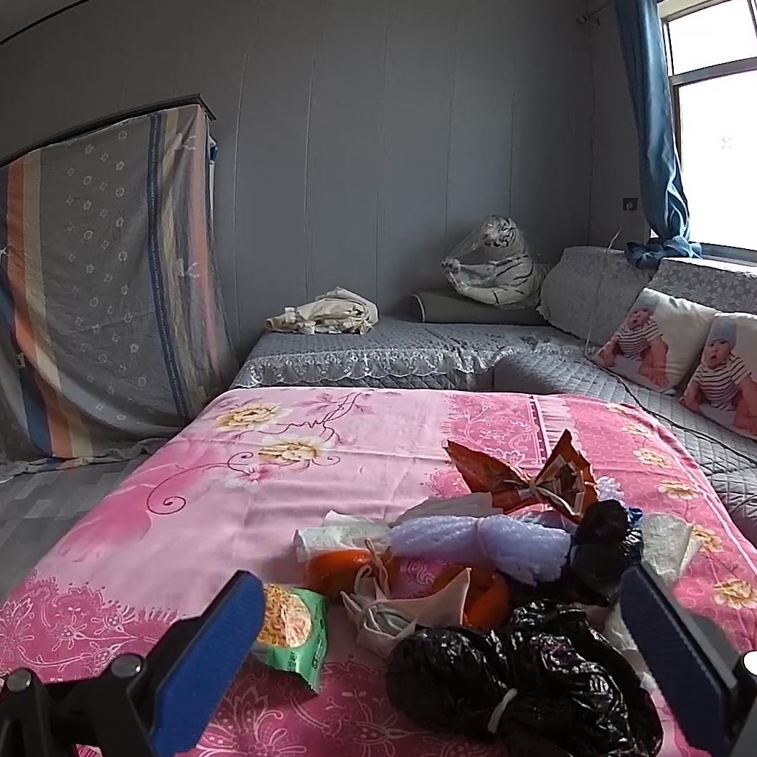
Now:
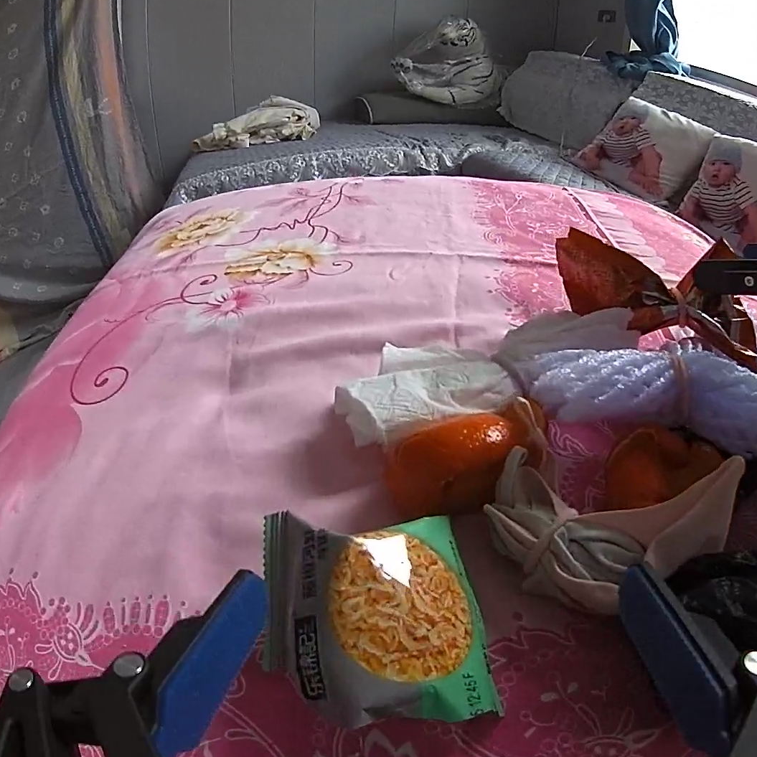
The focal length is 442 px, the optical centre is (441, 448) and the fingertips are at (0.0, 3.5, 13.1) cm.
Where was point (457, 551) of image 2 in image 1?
[320, 610]
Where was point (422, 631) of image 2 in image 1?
[279, 626]
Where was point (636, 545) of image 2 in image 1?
[409, 617]
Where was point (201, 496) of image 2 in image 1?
[210, 572]
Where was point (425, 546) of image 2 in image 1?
[300, 599]
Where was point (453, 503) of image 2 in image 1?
[332, 592]
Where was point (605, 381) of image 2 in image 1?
[416, 531]
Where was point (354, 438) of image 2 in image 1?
[297, 558]
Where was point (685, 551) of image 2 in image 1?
[431, 620]
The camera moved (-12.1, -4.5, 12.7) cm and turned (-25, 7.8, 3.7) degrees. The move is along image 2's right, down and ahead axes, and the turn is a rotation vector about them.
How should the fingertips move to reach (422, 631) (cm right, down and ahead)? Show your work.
Same point in image 1: (279, 626)
Lens distortion: too large to triangulate
Depth ≈ 11.8 cm
Right of the camera ≈ -0.5 cm
Down from the camera ≈ 5.2 cm
Offset = (right, down, depth) - fingertips = (-0.5, 5.2, 11.8) - (0.0, 3.5, 13.1) = (-0.5, 1.7, -1.3) cm
Between the fingers? maybe
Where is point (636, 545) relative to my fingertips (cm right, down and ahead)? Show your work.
Same point in image 1: (409, 617)
Lens distortion: large, but it mostly cancels out here
Without the rotation = (409, 617) rotated by (25, -7.8, -3.7) degrees = (355, 421)
Disparity in x = 355 - 636 = -281 px
Pixels from centre = 355 - 441 = -86 px
Depth = (focal length * move right - pixels from centre * move ahead) / disparity = (442 * (-12.1) - (-86) * 12.7) / (-281) = (-5348.2 - (-1092.2)) / (-281) = -4256 / (-281) = 15.1 cm
Right of the camera ≈ 7.3 cm
Down from the camera ≈ 3.6 cm
Offset = (right, down, depth) - fingertips = (7.3, 3.6, 15.1) - (0.0, 3.5, 13.1) = (7.3, 0.1, 2.0) cm
Between the fingers? no
